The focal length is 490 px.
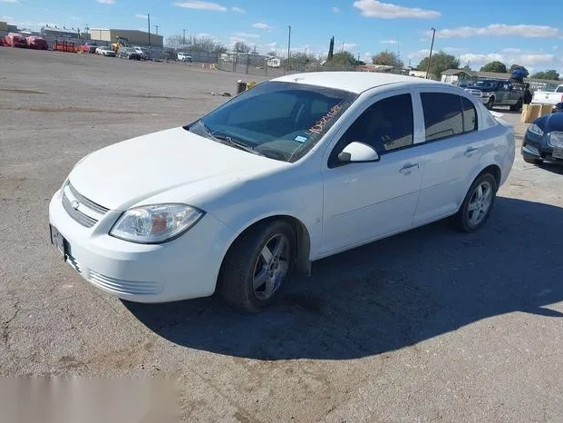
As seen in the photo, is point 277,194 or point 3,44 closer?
point 277,194

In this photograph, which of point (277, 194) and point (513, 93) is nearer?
point (277, 194)

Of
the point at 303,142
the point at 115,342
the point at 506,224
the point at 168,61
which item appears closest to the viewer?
the point at 115,342

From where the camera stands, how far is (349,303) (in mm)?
3900

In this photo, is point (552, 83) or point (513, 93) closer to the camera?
point (513, 93)

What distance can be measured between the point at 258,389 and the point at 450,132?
3406 mm

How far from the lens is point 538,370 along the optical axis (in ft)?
10.7

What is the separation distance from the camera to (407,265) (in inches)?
185

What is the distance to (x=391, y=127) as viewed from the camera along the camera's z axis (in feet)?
14.4

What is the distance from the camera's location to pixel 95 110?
13.1 meters

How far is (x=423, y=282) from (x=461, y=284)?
0.35 meters

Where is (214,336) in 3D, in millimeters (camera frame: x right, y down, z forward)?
(-453, 842, 3326)

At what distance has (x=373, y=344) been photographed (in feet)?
11.1

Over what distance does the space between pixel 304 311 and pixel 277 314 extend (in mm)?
208

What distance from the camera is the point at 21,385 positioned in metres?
2.71

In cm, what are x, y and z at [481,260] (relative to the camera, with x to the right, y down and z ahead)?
(204, 49, 500)

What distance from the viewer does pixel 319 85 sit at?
444 centimetres

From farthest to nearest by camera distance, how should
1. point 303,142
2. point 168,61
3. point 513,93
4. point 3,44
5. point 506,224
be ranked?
point 168,61, point 3,44, point 513,93, point 506,224, point 303,142

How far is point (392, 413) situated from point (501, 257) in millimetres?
2975

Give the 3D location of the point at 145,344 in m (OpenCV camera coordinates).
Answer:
(-0.88, 0.86, 3.18)

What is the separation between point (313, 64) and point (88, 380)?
178 ft

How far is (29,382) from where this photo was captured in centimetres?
273

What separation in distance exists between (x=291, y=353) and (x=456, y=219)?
3.13 metres
